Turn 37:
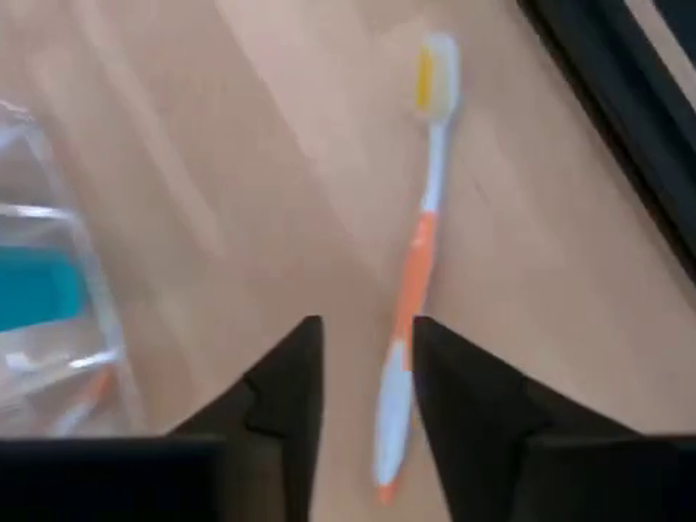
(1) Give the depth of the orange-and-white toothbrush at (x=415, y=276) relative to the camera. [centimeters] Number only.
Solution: 19.0
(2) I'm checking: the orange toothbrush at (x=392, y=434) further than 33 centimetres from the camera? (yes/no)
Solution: no
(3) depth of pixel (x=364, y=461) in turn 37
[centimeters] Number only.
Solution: 19.7
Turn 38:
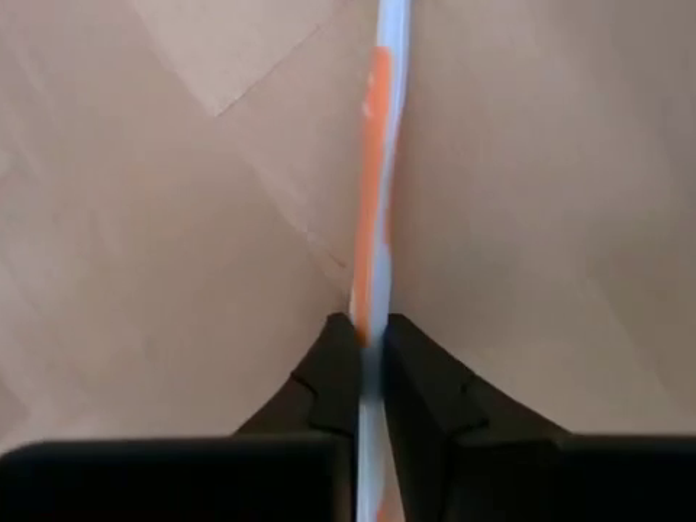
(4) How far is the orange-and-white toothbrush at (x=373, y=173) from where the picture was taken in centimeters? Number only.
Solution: 9.1
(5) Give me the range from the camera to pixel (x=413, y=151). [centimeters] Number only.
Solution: 8.9
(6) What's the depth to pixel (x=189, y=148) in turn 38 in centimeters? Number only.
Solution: 9.4
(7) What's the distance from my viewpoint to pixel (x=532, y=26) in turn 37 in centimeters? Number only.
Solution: 17.8
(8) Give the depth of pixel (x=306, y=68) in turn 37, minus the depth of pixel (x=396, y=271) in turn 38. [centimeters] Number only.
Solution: 9.9
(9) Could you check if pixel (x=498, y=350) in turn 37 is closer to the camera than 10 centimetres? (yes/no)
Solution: no
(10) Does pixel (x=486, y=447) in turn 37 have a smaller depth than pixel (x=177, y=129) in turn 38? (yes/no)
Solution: yes
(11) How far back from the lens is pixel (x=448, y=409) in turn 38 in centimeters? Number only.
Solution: 6.5
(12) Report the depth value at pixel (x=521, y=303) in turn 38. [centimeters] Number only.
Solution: 9.3
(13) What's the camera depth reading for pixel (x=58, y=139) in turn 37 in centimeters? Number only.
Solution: 21.6
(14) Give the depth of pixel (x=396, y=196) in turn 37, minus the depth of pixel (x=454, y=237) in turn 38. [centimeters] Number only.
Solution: 9.9
